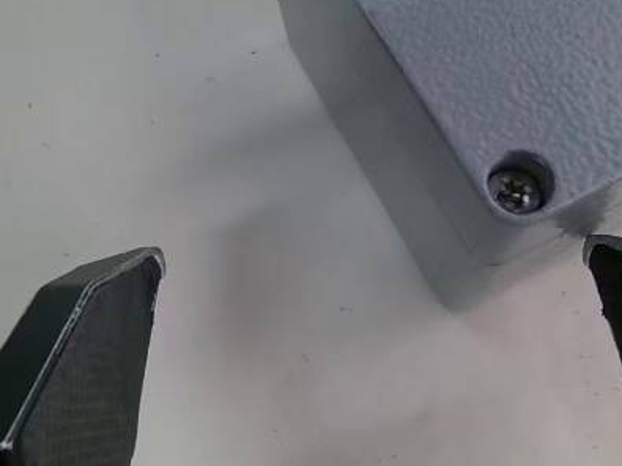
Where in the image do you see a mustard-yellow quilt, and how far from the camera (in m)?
No mustard-yellow quilt visible
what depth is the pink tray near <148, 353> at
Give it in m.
Not in the image
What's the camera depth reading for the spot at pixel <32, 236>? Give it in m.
0.141 meters
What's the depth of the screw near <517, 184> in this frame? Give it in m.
0.075 meters
